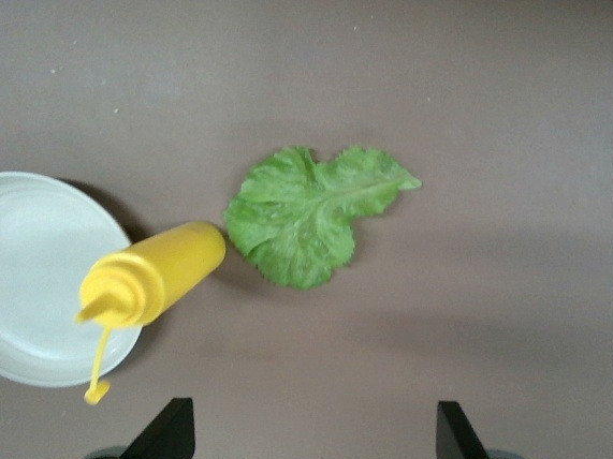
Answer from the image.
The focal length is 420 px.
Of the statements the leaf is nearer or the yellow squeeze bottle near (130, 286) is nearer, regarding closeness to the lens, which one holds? the yellow squeeze bottle is nearer
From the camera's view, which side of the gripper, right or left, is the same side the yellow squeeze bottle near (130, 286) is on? left
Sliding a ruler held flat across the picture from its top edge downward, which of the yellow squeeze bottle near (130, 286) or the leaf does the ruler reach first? the leaf
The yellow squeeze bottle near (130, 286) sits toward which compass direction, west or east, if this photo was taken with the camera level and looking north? west
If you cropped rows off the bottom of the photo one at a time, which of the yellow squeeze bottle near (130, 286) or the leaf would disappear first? the yellow squeeze bottle
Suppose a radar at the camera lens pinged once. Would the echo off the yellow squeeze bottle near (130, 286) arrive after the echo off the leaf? no
